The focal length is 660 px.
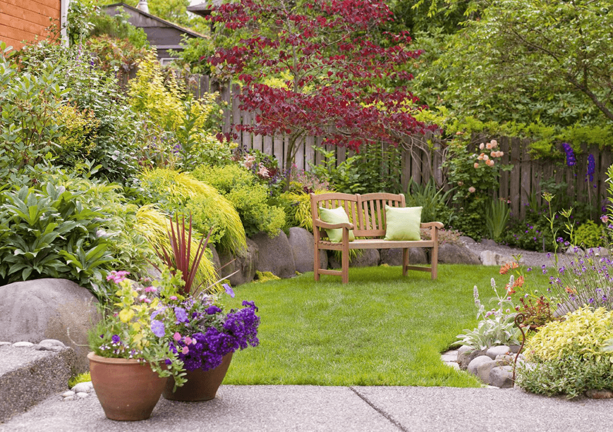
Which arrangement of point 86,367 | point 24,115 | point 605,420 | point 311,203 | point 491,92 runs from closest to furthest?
point 605,420 < point 86,367 < point 24,115 < point 311,203 < point 491,92

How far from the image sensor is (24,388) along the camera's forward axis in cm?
306

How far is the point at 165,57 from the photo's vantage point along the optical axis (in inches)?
794

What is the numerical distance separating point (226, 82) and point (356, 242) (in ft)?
14.2

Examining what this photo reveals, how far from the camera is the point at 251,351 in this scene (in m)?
4.18

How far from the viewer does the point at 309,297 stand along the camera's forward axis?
593 cm

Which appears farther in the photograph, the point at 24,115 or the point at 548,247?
the point at 548,247

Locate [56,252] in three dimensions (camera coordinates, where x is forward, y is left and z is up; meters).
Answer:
(3.91, 1.49, -0.22)

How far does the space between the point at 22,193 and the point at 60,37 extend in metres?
5.01

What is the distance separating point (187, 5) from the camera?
112 feet

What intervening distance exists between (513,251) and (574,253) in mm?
4867

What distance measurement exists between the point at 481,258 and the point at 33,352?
253 inches

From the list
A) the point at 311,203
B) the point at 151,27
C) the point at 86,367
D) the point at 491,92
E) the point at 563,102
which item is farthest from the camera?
the point at 151,27

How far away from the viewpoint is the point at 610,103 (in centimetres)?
966

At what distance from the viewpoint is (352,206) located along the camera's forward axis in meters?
7.55

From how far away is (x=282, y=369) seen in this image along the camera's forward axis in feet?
12.4

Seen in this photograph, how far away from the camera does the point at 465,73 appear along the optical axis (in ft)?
28.5

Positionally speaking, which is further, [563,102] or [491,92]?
[563,102]

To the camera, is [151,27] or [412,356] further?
[151,27]

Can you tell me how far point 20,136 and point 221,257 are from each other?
233cm

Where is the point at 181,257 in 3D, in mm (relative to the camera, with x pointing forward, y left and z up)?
(3750, 715, -237)

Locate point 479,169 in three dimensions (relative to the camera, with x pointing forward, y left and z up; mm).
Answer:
(9633, -2529, 688)

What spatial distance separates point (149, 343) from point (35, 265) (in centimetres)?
131
